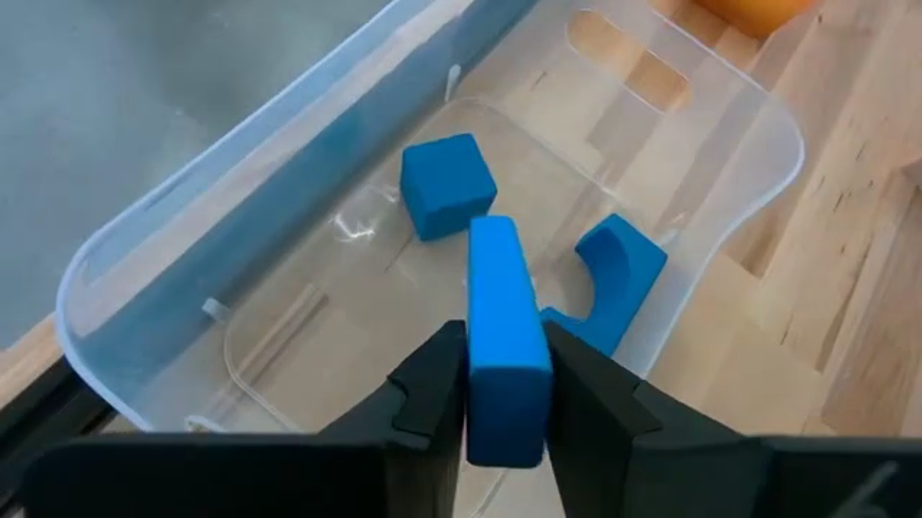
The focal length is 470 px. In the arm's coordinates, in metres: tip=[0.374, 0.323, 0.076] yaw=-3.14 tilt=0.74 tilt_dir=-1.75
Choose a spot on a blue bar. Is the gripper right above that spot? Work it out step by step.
Blue bar: pixel (503, 338)
Spot straight below the gripper: (507, 344)
Error right in the image ~ -0.006 m
Error up in the image ~ -0.004 m
Image right, in the arm's axes = (cos(yaw), sin(yaw)) = (cos(-3.14), sin(-3.14)) = (-1.000, -0.002)
Image up, in the arm's axes = (-sin(yaw), cos(yaw)) = (0.002, -1.000)
Move = error right * image right + error up * image up = -0.006 * (-1.000, -0.002) + (-0.004) * (0.002, -1.000) = (0.006, 0.004) m
Target = tip + move = (0.374, 0.323) + (0.006, 0.004) = (0.380, 0.327) m
Distance to move = sqrt(0.006**2 + 0.004**2) = 0.007 m
Lined up (within 0.02 m)? 0.007 < 0.02, so yes
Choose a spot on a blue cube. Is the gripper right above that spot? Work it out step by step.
Blue cube: pixel (448, 183)
Spot straight below the gripper: (507, 344)
Error right in the image ~ -0.009 m
Error up in the image ~ 0.071 m
Image right, in the arm's axes = (cos(yaw), sin(yaw)) = (cos(-3.14), sin(-3.14)) = (-1.000, -0.002)
Image up, in the arm's axes = (-sin(yaw), cos(yaw)) = (0.002, -1.000)
Move = error right * image right + error up * image up = -0.009 * (-1.000, -0.002) + 0.071 * (0.002, -1.000) = (0.009, -0.071) m
Target = tip + move = (0.374, 0.323) + (0.009, -0.071) = (0.383, 0.252) m
Distance to move = sqrt(0.009**2 + (-0.071)**2) = 0.072 m
Lined up (within 0.02 m)? 0.072 >= 0.02, so no
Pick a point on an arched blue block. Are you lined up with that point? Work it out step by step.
Arched blue block: pixel (612, 274)
Spot straight below the gripper: (507, 344)
Error right in the image ~ 0.062 m
Error up in the image ~ 0.045 m
Image right, in the arm's axes = (cos(yaw), sin(yaw)) = (cos(-3.14), sin(-3.14)) = (-1.000, -0.002)
Image up, in the arm's axes = (-sin(yaw), cos(yaw)) = (0.002, -1.000)
Move = error right * image right + error up * image up = 0.062 * (-1.000, -0.002) + 0.045 * (0.002, -1.000) = (-0.062, -0.045) m
Target = tip + move = (0.374, 0.323) + (-0.062, -0.045) = (0.312, 0.278) m
Distance to move = sqrt((-0.062)**2 + (-0.045)**2) = 0.077 m
Lined up (within 0.02 m)? 0.077 >= 0.02, so no
